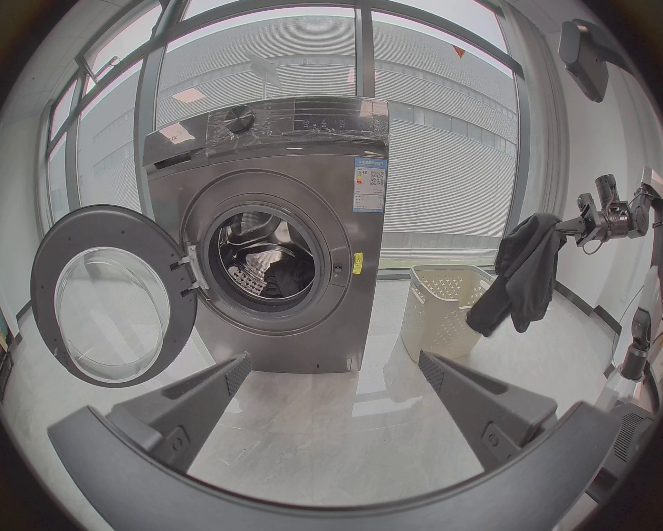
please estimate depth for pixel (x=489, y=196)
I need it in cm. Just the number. 113.2
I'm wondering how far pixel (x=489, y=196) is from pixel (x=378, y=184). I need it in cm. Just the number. 151.4
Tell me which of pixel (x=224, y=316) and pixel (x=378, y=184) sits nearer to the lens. pixel (x=378, y=184)
